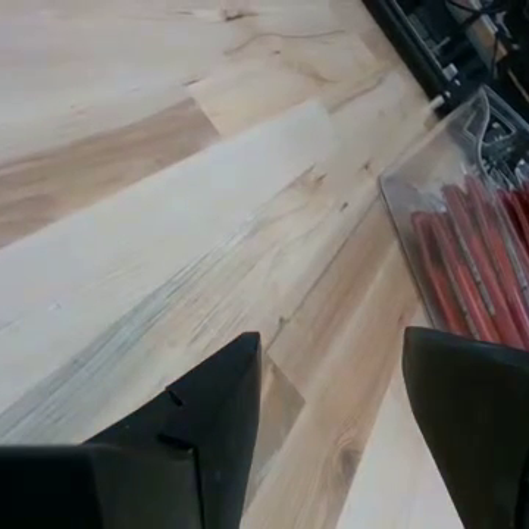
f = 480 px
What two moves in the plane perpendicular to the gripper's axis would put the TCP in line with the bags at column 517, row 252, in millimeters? Right by 161mm; down by 53mm.
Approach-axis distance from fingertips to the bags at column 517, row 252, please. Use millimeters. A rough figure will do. 240mm.
